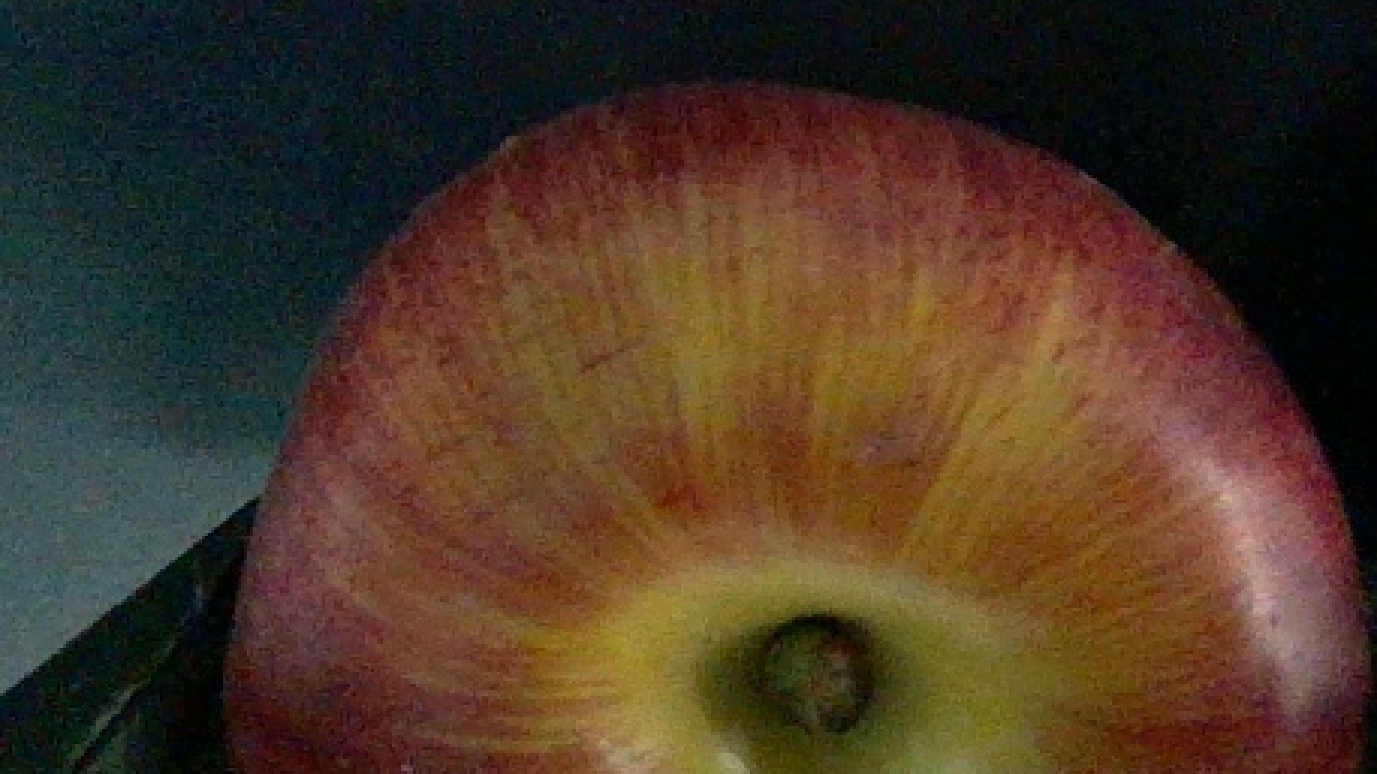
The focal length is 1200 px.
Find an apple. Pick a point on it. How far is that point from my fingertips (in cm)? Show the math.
Where the fingertips would meet: at (760, 552), depth ≈ 10.0 cm
Apple: at (802, 561), depth ≈ 6.7 cm
Forward = object depth - fingertip depth = 6.7 - 10.0 = -3.3 cm
Right of the fingertips ≈ 0.0 cm
Down from the fingertips ≈ -0.7 cm
Distance = √(forward² + right² + down²) = √((-3.3)² + 0.0² + (-0.7)²) = 3.4 cm
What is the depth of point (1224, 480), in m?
0.07
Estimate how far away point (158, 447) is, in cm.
12.3
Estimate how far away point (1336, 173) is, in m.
0.13
